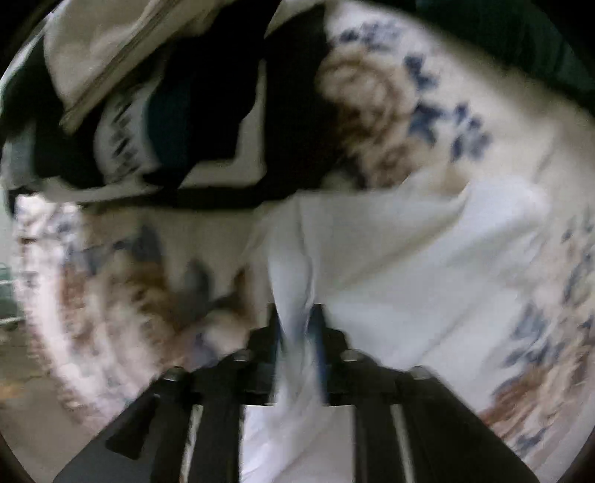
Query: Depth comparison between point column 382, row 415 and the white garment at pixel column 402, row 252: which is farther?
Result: The white garment at pixel column 402, row 252 is deeper.
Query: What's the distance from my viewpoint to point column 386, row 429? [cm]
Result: I'd say 4.8 cm.
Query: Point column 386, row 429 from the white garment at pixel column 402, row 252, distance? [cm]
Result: It's about 11.8 cm.
